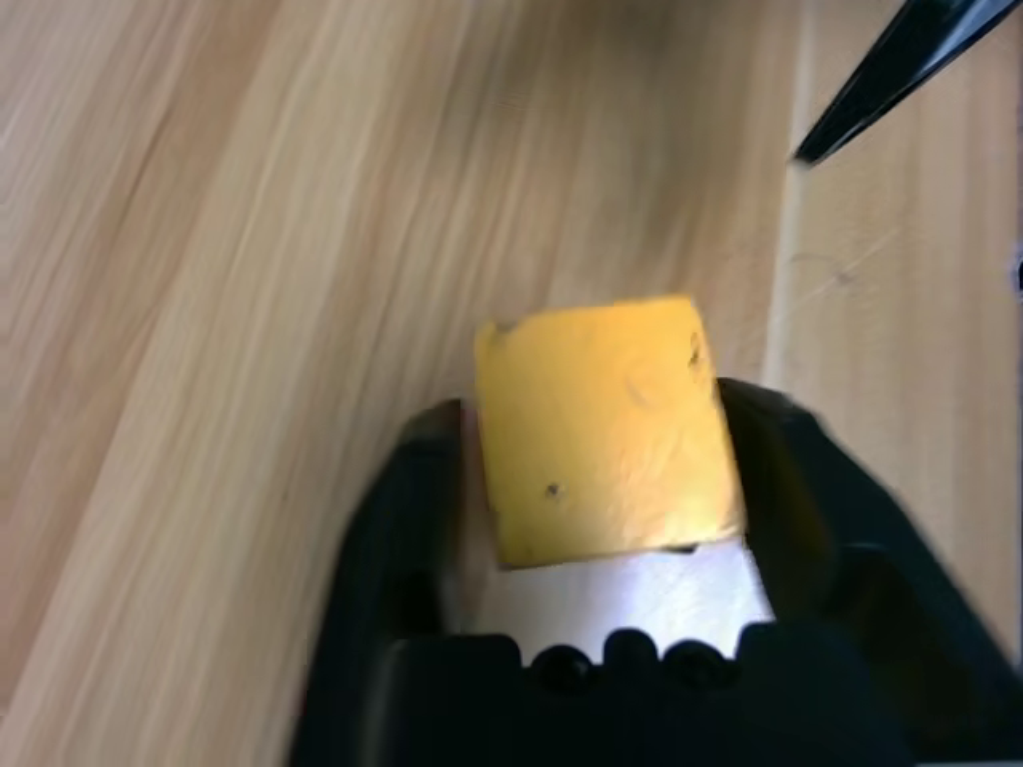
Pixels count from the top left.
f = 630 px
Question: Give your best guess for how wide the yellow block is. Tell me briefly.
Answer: Around 40 mm across.

